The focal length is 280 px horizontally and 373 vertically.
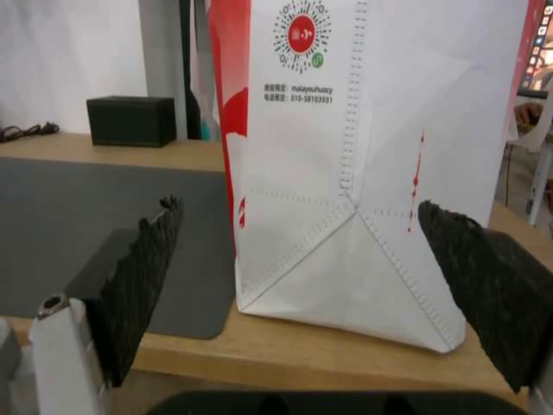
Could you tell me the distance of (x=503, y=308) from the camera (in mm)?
81

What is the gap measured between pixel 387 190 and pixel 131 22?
87.1 centimetres

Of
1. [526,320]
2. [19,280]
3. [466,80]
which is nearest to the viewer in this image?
[526,320]

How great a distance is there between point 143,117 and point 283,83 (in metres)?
0.66

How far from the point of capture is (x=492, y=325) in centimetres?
8.4

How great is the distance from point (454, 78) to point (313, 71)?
0.320 ft

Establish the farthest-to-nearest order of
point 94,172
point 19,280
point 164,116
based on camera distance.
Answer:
point 164,116
point 94,172
point 19,280

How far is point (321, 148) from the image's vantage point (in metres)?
0.22

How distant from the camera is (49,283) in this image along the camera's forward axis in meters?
0.33

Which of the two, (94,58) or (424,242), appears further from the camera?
(94,58)

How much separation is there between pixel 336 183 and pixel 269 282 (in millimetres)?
92

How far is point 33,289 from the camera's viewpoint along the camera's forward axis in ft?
1.04

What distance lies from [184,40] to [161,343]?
0.86 meters

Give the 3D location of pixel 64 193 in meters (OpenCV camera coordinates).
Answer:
(-0.390, -0.021, 0.520)

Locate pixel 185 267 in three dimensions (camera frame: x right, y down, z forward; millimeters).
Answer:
(-110, 53, 341)

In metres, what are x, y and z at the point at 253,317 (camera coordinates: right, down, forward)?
(-0.022, 0.080, 0.274)

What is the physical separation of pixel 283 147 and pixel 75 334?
0.18m

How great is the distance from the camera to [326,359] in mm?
242

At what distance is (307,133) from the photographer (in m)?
0.22

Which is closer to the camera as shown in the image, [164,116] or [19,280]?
[19,280]

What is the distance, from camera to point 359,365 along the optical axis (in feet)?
0.78

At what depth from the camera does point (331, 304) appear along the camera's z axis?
247 millimetres

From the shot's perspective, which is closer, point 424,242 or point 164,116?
point 424,242
